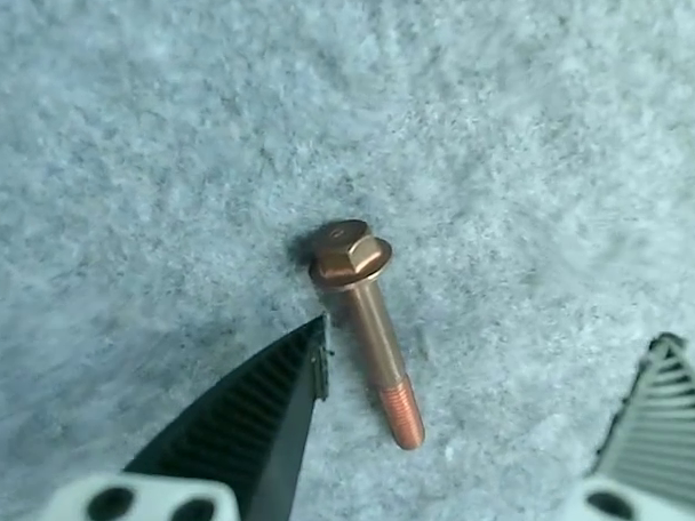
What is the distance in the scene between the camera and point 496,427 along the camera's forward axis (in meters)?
0.17

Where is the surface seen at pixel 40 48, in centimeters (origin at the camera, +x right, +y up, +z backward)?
(-6.0, 4.2, -10.1)

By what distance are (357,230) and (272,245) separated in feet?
0.07

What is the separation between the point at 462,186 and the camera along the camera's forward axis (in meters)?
0.14

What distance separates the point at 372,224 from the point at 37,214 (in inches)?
3.00

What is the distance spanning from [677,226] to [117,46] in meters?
0.16

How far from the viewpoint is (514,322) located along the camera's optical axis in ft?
0.51

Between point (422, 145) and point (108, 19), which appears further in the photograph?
point (422, 145)

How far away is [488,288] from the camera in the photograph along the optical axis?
0.15 metres

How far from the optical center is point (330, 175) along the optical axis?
125 mm

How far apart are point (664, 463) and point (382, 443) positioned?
9.4cm

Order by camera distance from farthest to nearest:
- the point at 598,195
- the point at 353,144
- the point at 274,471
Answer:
1. the point at 598,195
2. the point at 353,144
3. the point at 274,471

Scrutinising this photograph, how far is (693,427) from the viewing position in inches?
3.19

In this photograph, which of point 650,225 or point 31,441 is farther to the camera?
point 650,225

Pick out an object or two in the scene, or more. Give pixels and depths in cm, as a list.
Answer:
- bolt [367,327]: 13.1 cm

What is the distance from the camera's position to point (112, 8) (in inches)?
4.01

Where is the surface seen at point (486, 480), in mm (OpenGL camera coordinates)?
(47, -75, -176)

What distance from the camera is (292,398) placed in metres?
0.10
